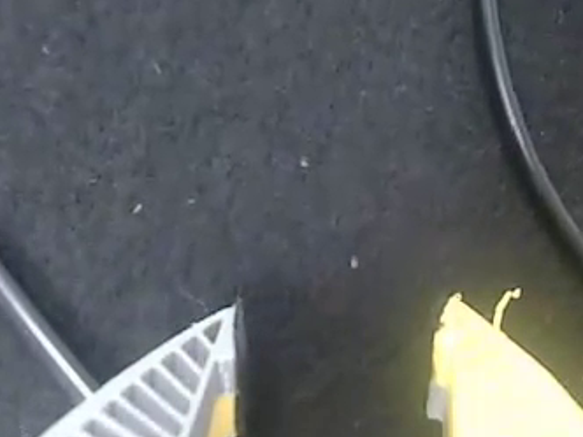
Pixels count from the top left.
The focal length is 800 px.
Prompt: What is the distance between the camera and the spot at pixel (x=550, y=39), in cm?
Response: about 14.2 cm

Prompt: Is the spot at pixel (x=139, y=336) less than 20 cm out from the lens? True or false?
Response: true

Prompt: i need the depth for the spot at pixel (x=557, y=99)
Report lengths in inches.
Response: about 5.6 in

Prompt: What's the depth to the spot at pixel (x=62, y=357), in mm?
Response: about 129 mm

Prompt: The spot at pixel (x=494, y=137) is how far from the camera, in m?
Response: about 0.140 m

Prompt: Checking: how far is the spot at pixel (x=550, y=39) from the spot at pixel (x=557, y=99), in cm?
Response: about 1.1 cm

